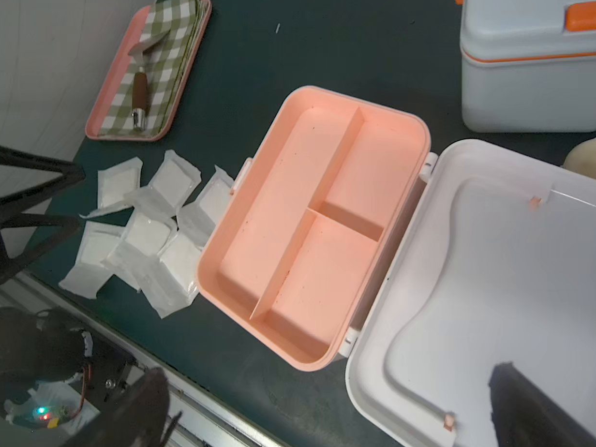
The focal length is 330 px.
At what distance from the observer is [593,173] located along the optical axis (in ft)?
0.963

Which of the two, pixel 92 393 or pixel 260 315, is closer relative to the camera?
pixel 260 315

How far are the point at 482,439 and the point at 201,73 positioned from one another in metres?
0.631

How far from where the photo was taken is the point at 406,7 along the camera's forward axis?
1.519 ft

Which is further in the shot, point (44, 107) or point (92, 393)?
point (44, 107)

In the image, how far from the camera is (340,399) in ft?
1.191

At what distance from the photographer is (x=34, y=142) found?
65.4cm

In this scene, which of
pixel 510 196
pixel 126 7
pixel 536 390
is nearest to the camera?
pixel 536 390

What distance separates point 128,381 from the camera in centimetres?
48.1

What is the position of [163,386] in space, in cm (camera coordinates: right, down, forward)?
(-4.0, 4.5, 10.4)

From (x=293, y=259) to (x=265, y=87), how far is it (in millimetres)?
333

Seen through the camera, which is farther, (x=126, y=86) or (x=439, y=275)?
(x=126, y=86)

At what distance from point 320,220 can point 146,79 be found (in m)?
0.508

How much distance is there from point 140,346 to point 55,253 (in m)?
0.272

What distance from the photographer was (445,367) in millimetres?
246

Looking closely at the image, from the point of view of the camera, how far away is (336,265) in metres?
0.294

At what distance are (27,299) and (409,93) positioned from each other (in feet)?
2.356

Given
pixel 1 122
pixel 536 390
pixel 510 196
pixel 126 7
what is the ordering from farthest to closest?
pixel 126 7 > pixel 1 122 > pixel 510 196 > pixel 536 390

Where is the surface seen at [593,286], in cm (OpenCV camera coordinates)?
(21.1, 4.2, 21.9)

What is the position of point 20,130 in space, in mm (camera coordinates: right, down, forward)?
(-508, -162, 631)

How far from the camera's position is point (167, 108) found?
59.7 cm

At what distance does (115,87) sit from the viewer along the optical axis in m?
0.676

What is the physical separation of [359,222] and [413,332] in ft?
0.317
